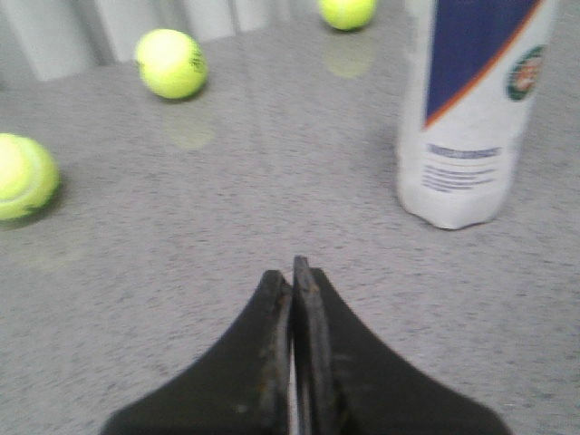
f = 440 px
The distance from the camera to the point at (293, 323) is 11.3 cm.
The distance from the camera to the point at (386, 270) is 28.9 cm.
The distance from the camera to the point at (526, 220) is 30.3 cm.
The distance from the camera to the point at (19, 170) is 34.4 cm.
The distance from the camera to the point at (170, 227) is 34.7 cm.
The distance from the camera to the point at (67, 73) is 56.8 cm.
